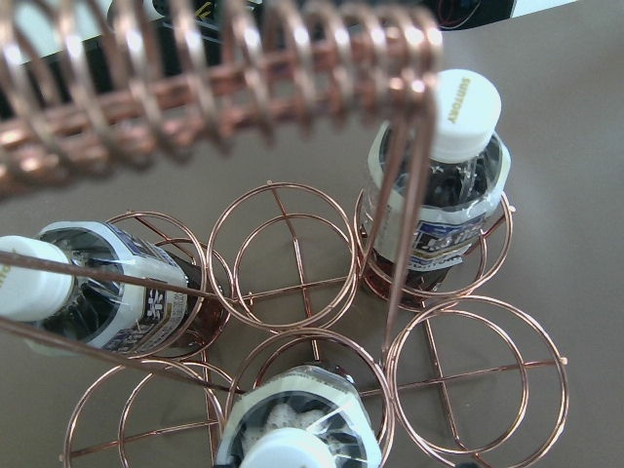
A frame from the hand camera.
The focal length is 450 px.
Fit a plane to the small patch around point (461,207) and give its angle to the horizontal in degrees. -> 28 degrees.
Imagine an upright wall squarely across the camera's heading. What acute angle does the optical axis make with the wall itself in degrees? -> 18 degrees.
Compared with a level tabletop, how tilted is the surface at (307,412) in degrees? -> 30 degrees.
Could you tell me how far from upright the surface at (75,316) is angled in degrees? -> 35 degrees.
